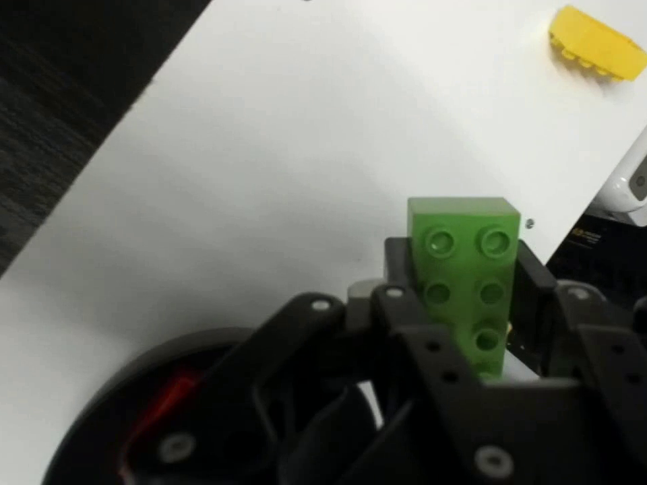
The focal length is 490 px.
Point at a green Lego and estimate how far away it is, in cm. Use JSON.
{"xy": [463, 228], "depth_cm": 14.6}
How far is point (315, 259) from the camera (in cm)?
31.5
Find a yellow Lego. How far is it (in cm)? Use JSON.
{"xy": [589, 42], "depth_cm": 32.5}
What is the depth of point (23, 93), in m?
0.918
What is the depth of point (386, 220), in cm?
32.7
